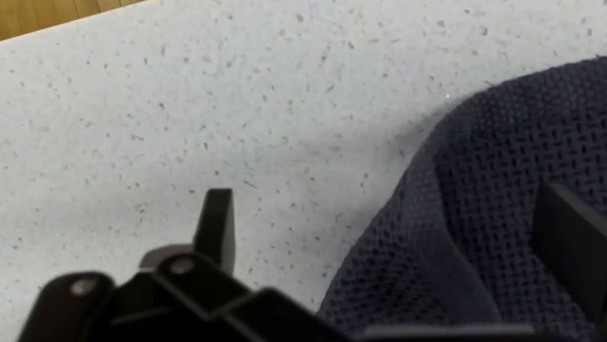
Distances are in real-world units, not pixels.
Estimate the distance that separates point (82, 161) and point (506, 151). About 20.1 cm
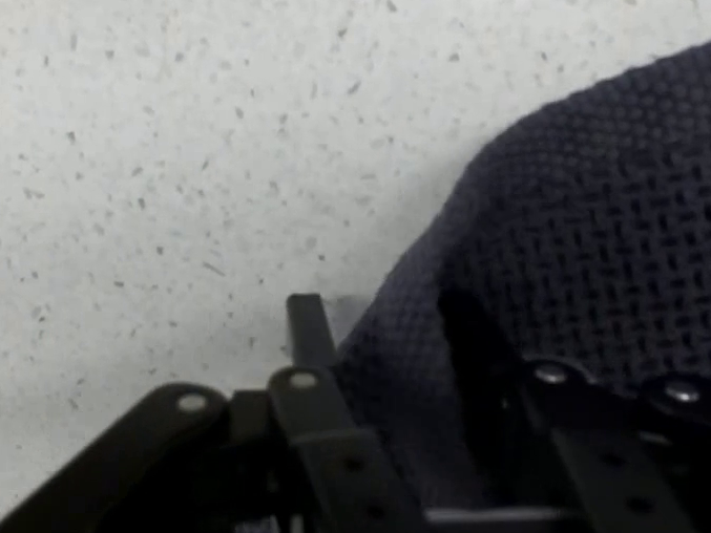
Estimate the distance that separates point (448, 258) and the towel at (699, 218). About 4.8 cm
